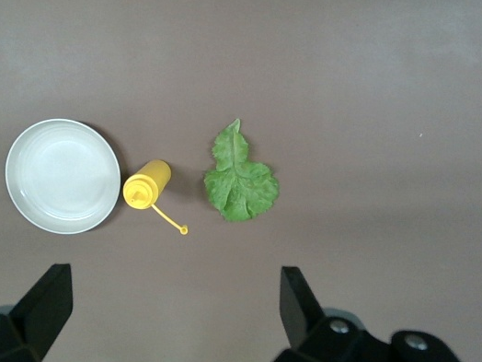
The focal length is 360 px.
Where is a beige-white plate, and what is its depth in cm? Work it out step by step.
Position in the image: (63, 176)
Opposite edges: (5, 176), (120, 176)
Apparent size = 120 - 5 = 115 px
True size ≈ 19.8 cm
Distance from the camera = focal length * true size / apparent size = 360 * 19.8 / 115 = 62.0 cm
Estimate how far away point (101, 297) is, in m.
0.65
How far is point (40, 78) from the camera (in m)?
0.60
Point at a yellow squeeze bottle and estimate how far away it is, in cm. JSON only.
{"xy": [145, 185], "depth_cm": 46.1}
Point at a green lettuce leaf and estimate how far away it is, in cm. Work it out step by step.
Position in the image: (240, 181)
Opposite edges: (213, 143), (258, 214)
Apparent size = sqrt((258 - 213)^2 + (214 - 143)^2) = 84 px
True size ≈ 14.2 cm
Distance from the camera = focal length * true size / apparent size = 360 * 14.2 / 84 = 60.9 cm
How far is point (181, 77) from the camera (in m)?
0.59
